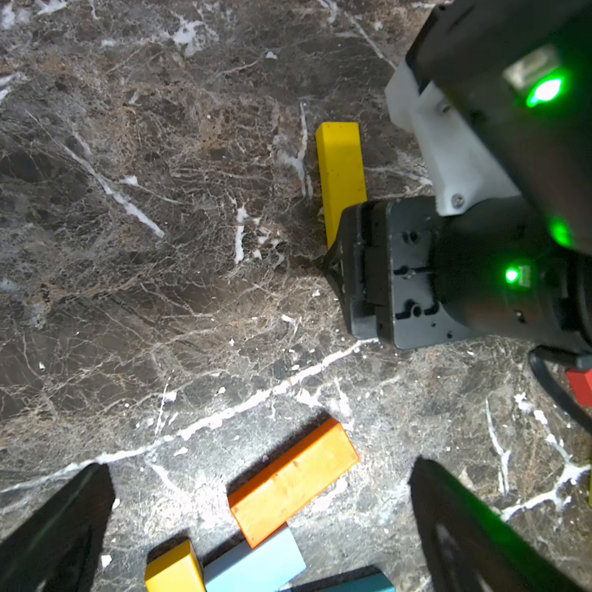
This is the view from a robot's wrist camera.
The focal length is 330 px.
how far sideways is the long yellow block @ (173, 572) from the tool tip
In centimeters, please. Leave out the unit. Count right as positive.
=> -5.0
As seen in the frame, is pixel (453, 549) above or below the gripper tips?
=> below
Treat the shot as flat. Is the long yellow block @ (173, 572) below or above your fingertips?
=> below
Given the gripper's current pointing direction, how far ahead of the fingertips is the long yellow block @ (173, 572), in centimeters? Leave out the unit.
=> 4.3
